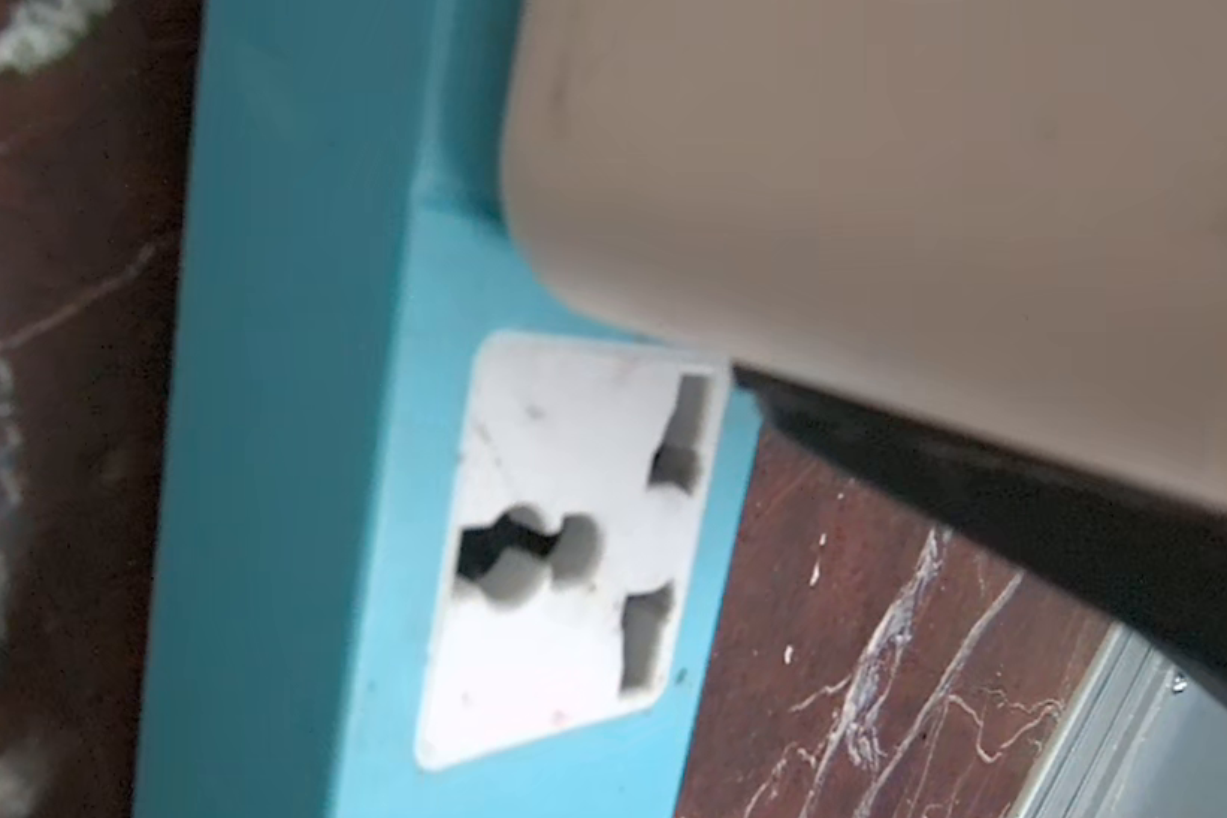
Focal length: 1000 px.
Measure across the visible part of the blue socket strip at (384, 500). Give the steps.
Physical span ≈ 5.5 cm
Edges: (164, 481), (738, 532)
Apparent span = √((738 - 164)² + (532 - 481)²) = 576 px
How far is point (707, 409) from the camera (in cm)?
9.3
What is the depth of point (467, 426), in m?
0.076
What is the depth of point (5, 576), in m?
0.089
